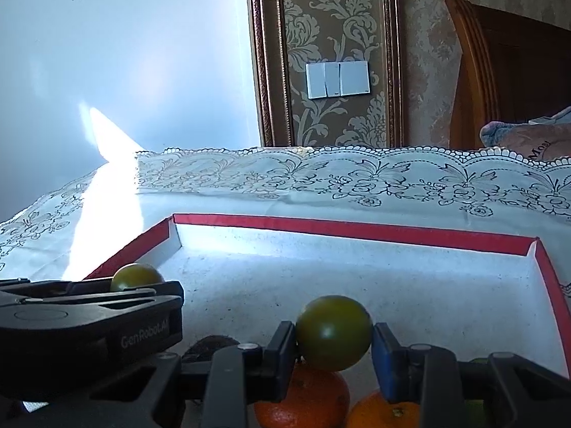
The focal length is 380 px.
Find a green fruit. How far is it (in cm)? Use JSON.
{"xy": [334, 327], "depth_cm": 13.3}
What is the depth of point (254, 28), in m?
0.739
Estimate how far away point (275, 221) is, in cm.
30.2
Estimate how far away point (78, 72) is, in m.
0.665
